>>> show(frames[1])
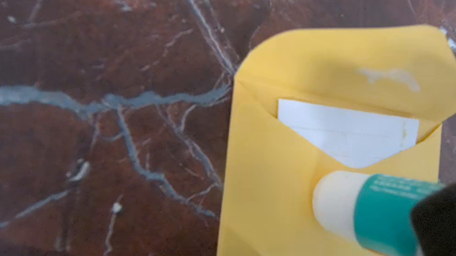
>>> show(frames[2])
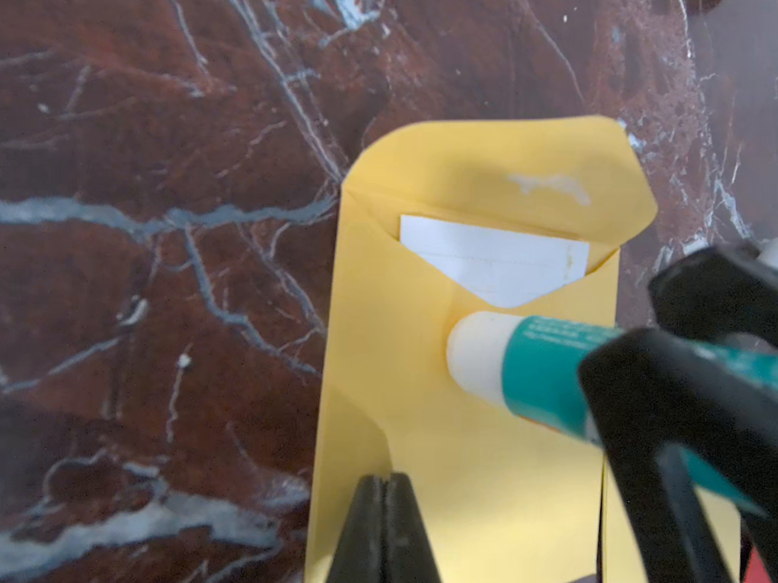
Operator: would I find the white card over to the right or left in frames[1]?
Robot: right
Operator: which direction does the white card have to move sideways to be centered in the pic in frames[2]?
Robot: left
